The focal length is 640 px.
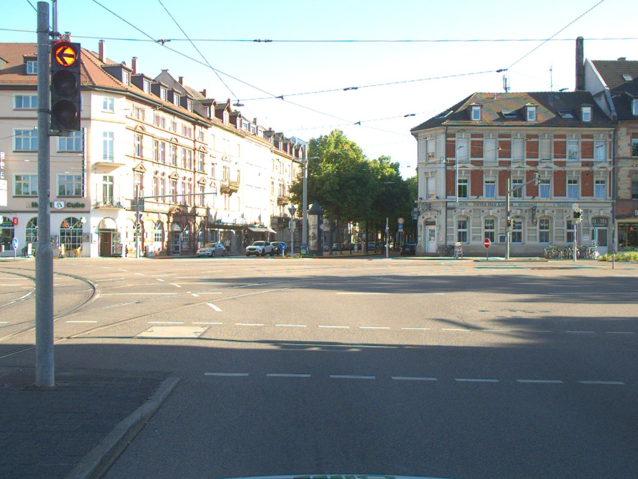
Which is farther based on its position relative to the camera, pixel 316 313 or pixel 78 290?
pixel 78 290

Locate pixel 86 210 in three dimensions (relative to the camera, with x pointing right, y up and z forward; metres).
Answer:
(-20.67, 2.49, 56.89)

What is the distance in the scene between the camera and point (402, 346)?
8.98 m

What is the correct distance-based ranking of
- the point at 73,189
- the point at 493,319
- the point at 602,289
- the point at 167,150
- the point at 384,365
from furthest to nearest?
1. the point at 167,150
2. the point at 73,189
3. the point at 602,289
4. the point at 493,319
5. the point at 384,365

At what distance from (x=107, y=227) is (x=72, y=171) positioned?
5.69m

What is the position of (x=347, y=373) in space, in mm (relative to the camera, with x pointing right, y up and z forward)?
(319, -1433, 7255)

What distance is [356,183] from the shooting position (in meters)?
69.5

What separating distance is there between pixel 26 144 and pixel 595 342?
56980mm

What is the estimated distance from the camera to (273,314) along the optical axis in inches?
473

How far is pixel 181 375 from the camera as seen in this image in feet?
22.6

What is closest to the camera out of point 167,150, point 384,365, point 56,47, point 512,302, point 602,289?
point 56,47

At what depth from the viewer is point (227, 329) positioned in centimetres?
999

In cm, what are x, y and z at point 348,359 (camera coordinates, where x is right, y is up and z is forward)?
(36, -141, 792)

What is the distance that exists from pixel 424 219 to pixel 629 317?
47.2 metres

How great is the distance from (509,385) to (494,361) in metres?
1.22

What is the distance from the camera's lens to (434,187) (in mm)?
58940

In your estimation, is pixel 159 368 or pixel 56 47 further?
pixel 159 368

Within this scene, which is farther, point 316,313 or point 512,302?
point 512,302

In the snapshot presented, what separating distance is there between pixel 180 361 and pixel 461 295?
34.4ft

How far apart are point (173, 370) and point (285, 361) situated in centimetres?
142

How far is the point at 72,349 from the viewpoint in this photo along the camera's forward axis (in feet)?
26.6

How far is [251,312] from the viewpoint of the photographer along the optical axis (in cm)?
1235

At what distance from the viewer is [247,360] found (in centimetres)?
778
